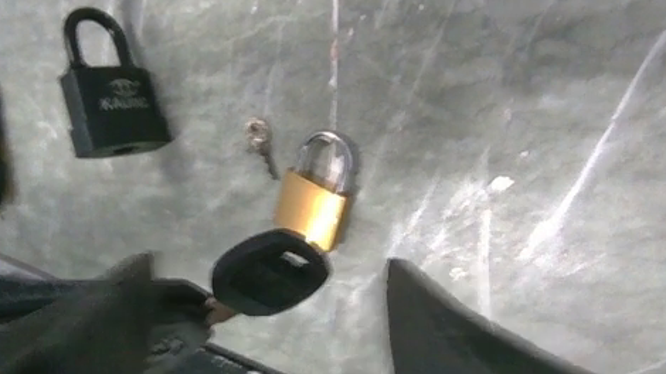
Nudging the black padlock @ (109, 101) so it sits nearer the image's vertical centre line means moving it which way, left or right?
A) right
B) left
A) right
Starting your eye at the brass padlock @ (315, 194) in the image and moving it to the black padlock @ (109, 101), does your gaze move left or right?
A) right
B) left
B) left
